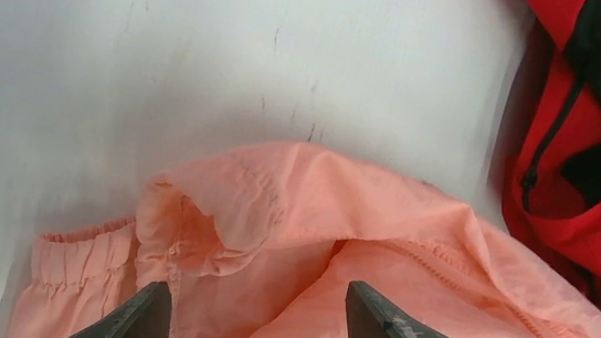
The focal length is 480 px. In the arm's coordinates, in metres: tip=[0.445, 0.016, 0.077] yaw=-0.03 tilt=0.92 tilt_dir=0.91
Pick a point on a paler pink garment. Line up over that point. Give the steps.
Paler pink garment: pixel (274, 221)
Going straight down, the gripper lands at: (196, 264)
Error right in the picture ≈ 0.021 m
Error up in the picture ≈ 0.017 m
Picture right, in the arm's axes = (cos(yaw), sin(yaw)) = (cos(-0.03), sin(-0.03)) = (1.000, -0.030)
Picture up, in the arm's axes = (-sin(yaw), cos(yaw)) = (0.030, 1.000)
Move = error right × picture right + error up × picture up = 0.021 × (1.000, -0.030) + 0.017 × (0.030, 1.000) = (0.022, 0.016) m
Goal = tip + move = (0.445, 0.016) + (0.022, 0.016) = (0.467, 0.032) m
Distance to move = √(0.022² + 0.016²) = 0.027 m
Already lined up (within 0.02 m)? 0.027 ≥ 0.02, so no
